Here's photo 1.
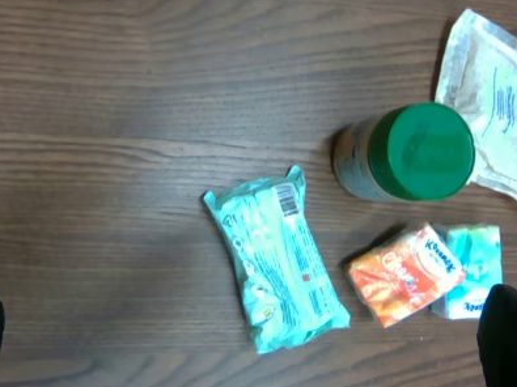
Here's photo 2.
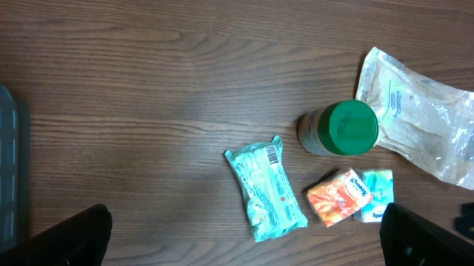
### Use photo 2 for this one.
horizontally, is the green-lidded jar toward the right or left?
right

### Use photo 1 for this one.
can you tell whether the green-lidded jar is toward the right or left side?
right

